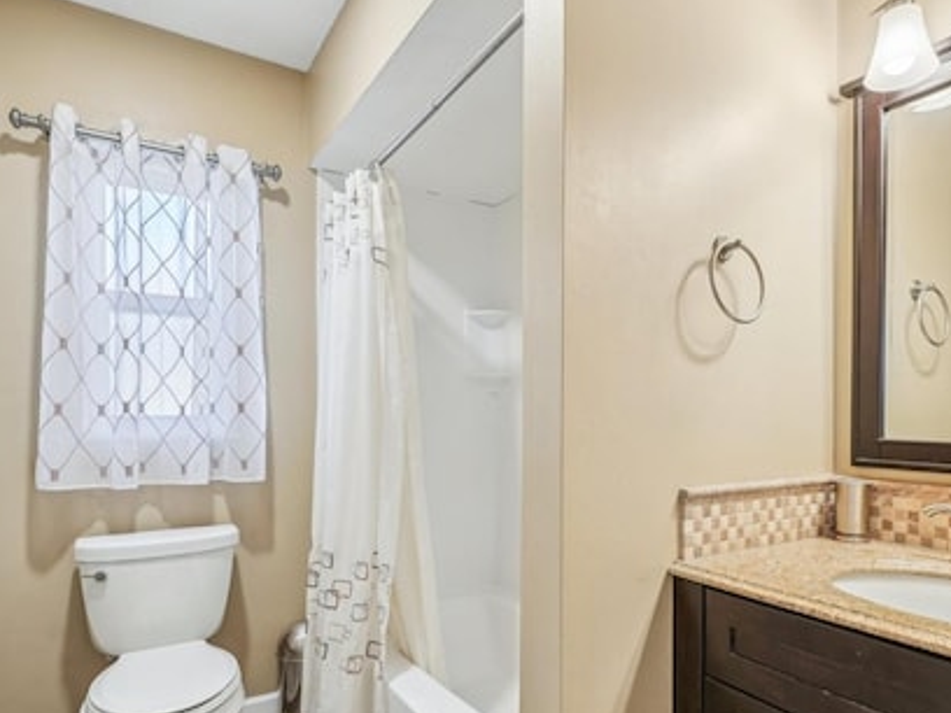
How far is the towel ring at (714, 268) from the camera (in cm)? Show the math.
Endpoints: (723, 235), (745, 325)
True size ≈ 18.8 cm
Apparent size = √((745 - 723)² + (325 - 235)²) = 93 px
Focal length ≈ 600 px
Depth = focal length × true size / apparent size = 600 × 18.8 / 93 = 121.3 cm
